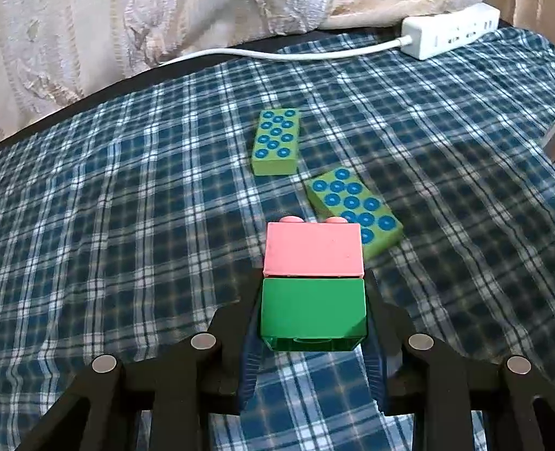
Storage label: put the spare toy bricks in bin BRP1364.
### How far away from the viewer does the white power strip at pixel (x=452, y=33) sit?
30.2 cm.

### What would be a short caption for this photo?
Gripper holding toy bricks over checked cloth

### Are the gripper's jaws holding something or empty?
Holding something

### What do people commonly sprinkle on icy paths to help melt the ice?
Salt

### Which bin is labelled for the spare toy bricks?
BRP1364

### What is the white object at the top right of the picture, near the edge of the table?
It is a white power strip with a cord attached.

